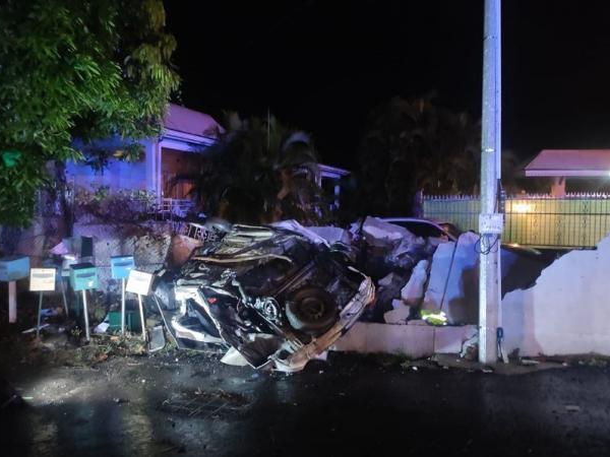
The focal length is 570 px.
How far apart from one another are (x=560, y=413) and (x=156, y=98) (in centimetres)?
658

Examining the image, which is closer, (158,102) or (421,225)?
(158,102)

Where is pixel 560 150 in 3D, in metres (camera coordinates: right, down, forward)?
(9.43, -2.87, 21.26)

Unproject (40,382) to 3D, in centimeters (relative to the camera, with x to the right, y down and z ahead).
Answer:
(-332, 193, 717)

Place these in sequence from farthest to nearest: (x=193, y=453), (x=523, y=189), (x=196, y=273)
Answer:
1. (x=523, y=189)
2. (x=196, y=273)
3. (x=193, y=453)

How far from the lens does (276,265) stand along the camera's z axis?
8036 millimetres

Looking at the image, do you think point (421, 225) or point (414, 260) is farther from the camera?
point (421, 225)

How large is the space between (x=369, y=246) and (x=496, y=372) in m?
3.73

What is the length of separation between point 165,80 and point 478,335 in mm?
5627

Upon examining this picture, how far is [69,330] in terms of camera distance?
920 cm

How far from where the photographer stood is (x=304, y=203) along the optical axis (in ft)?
49.3

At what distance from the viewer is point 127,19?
7686 millimetres

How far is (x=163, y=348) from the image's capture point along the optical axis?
8521 mm

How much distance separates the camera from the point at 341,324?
7.64 metres

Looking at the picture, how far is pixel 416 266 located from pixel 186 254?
4.62 meters

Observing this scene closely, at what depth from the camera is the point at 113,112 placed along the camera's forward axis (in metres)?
8.12

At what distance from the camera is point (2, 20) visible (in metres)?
5.95

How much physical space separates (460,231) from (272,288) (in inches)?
342

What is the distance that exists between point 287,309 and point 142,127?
13.3ft

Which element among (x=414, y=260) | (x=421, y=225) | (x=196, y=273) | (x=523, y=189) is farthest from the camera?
(x=523, y=189)

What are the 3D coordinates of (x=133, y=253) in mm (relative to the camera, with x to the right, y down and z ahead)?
(-3286, 478, 10987)

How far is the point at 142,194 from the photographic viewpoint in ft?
40.8

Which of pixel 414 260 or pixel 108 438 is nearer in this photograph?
pixel 108 438
